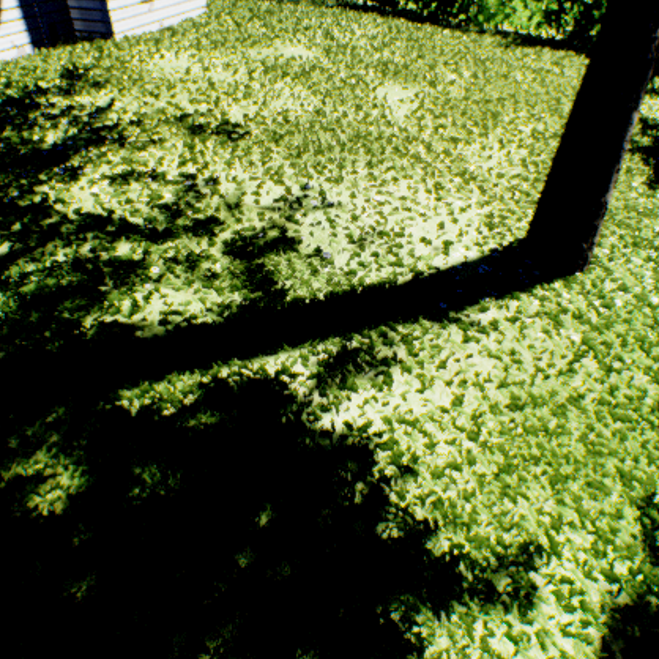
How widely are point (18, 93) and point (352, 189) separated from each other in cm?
620

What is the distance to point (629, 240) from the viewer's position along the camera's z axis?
723 centimetres

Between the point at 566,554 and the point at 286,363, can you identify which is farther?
the point at 286,363

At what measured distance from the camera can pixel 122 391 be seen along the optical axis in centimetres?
430

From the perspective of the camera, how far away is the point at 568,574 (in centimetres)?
388

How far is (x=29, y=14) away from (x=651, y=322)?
12.8 meters

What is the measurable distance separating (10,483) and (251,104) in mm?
7775

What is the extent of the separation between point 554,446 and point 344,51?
37.8 ft

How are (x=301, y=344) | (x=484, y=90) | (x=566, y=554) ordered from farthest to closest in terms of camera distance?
(x=484, y=90), (x=301, y=344), (x=566, y=554)

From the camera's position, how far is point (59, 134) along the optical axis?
24.8 feet

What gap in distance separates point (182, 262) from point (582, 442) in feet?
14.2

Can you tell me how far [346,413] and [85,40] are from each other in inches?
457

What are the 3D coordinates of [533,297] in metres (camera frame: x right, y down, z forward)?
(2.42, -0.42, 6.01)

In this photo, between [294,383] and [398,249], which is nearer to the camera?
[294,383]

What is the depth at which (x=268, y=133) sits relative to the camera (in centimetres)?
819

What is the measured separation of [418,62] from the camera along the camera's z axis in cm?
1246

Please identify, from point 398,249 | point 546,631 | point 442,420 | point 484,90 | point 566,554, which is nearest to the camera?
point 546,631

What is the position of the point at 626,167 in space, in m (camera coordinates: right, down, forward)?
(5.48, -3.02, 9.07)

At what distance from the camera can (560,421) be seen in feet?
15.6

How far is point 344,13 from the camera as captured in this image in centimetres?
1561

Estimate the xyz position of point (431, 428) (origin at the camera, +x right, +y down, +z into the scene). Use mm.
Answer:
(882, 824, 4552)

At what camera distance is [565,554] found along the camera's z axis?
13.1 ft

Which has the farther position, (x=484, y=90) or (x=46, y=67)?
(x=484, y=90)
